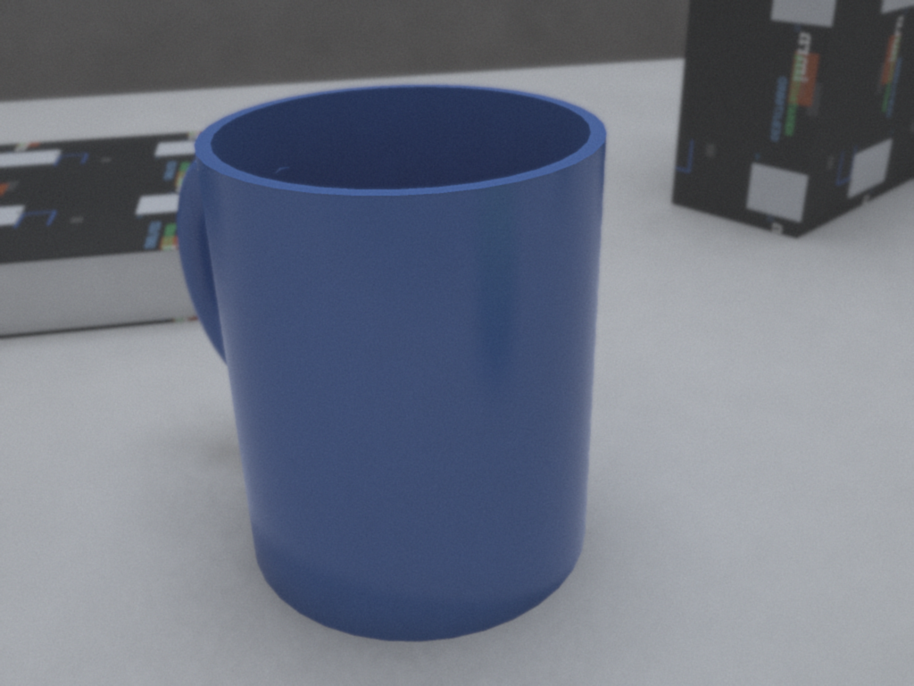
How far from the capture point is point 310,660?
186 millimetres

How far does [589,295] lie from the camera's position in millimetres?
179

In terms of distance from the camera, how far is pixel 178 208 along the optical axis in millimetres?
229

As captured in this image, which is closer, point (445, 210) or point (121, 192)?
point (445, 210)

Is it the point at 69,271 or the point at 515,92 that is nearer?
the point at 515,92

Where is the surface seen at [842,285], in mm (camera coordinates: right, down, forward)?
(137, -20, 337)

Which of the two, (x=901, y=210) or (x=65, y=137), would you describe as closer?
(x=901, y=210)

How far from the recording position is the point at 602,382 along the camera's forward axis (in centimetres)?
27.9

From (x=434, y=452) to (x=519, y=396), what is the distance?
18mm

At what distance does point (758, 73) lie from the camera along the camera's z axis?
364 millimetres

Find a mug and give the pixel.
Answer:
(405, 344)

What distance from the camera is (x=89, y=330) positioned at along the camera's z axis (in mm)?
316

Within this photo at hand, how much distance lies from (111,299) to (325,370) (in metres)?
0.177

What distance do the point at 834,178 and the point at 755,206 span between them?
3.2cm

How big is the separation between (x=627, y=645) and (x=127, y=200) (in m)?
0.252

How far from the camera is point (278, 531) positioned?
190 millimetres

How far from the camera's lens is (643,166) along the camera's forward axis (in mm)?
464

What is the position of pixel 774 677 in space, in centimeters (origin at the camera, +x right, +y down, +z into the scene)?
(6.0, 6.3, 18.0)
